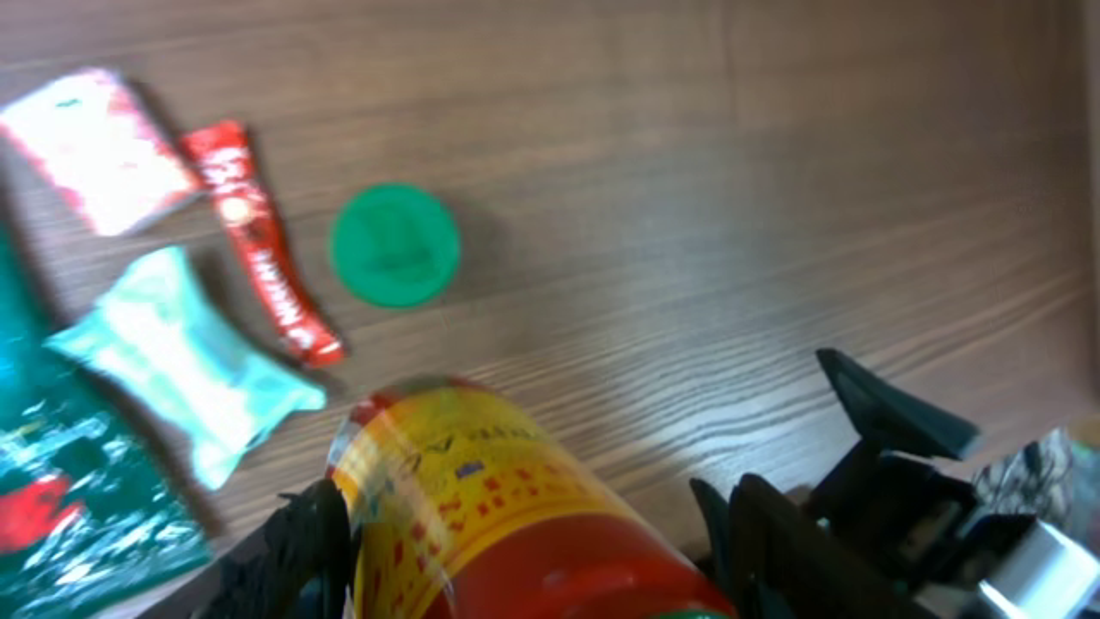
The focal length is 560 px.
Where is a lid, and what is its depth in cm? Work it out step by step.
Position in the image: (396, 246)
Opposite edges: (330, 245), (459, 245)
Size in pixels = 459 - 330 = 129 px
Actual size: about 6.5 cm
Depth = focal length * actual size / size in pixels = 560 * 6.5 / 129 = 28.2 cm
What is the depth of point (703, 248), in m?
0.452
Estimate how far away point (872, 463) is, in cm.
29.2
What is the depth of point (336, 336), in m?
0.362
